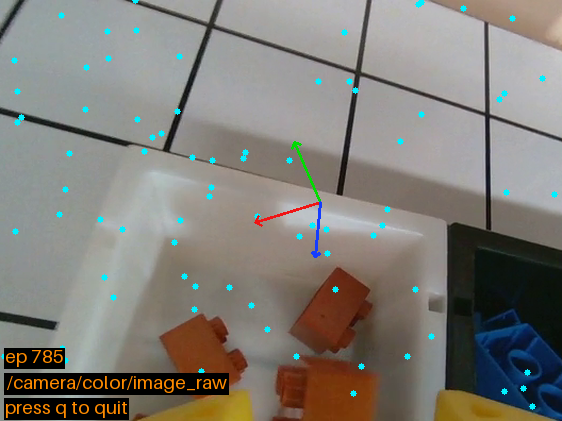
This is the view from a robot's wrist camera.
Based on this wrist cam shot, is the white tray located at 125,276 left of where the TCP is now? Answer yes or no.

yes

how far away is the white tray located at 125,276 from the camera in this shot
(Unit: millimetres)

approximately 137 mm

